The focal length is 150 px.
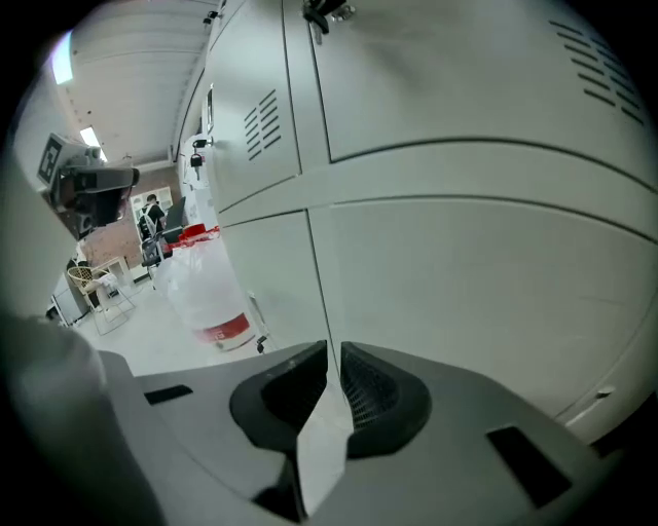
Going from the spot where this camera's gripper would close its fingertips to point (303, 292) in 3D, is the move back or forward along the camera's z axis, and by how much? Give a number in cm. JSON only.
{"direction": "forward", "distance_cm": 9.8}

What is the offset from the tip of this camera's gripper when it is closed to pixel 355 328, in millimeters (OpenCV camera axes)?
(35, 23, 65)

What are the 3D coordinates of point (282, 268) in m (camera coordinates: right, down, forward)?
(-0.069, 0.008, 0.216)

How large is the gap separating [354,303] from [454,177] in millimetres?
140

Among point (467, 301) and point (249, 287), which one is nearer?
point (467, 301)

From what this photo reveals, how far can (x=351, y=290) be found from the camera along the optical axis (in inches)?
6.16

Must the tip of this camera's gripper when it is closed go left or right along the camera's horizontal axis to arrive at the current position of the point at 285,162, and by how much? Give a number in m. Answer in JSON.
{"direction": "left", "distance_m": 0.042}

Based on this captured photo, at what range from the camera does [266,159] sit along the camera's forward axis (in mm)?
162

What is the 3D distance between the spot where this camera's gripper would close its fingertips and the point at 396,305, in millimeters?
73

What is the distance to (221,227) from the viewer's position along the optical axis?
31.1 cm

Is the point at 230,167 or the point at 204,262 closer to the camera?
the point at 230,167

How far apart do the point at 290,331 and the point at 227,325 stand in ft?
0.770

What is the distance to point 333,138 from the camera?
0.111 metres

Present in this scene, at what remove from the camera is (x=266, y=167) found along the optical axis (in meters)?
0.167

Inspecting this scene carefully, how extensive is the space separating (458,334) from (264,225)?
25.4 cm

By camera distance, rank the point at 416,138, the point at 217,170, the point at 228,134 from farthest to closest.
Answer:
the point at 217,170
the point at 228,134
the point at 416,138

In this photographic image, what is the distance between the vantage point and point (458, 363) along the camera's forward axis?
11.0cm

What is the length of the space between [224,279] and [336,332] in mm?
343

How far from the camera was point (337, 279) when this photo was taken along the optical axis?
0.533 feet

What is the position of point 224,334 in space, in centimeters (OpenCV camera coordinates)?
(-30.0, 20.1, 36.7)

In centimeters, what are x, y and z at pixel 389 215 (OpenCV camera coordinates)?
(4.4, -3.6, 11.1)

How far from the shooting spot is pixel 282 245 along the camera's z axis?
19.8cm

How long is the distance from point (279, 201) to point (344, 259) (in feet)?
0.348

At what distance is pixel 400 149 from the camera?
0.290 feet

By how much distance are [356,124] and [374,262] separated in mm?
114

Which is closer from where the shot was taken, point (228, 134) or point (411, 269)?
point (411, 269)

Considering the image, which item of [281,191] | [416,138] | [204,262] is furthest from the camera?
[204,262]
